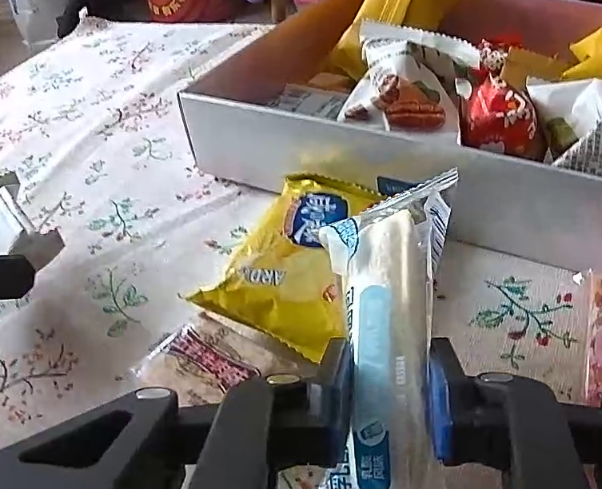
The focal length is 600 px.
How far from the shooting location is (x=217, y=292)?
203mm

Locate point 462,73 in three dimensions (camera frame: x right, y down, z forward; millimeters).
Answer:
(79, -85, 280)

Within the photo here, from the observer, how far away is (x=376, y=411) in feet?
0.398

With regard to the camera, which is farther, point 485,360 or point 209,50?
point 209,50

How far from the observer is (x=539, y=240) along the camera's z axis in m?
0.213

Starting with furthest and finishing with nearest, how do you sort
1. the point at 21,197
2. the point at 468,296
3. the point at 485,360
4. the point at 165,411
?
the point at 21,197 → the point at 468,296 → the point at 485,360 → the point at 165,411

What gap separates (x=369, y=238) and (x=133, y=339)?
12.8cm

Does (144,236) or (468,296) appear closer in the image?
(468,296)

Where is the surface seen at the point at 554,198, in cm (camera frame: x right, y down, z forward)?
(8.9, -1.6, 19.8)

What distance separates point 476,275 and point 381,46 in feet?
0.418

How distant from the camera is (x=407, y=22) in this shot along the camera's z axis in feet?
1.070

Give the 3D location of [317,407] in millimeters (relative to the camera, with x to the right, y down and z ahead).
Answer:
(2, 27, 96)

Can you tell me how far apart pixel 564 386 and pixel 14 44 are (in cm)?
193.7

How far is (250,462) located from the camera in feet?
0.237

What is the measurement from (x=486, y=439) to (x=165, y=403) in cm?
5.0

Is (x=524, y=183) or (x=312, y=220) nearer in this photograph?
(x=524, y=183)

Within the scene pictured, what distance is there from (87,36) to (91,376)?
1.411 ft

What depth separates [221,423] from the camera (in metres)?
0.084

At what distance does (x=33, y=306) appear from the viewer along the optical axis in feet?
0.840

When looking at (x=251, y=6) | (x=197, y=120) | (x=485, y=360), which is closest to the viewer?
(x=485, y=360)

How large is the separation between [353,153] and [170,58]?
0.882ft

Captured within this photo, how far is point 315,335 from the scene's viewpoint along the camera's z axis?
0.190 m

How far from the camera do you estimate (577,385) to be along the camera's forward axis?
0.577ft
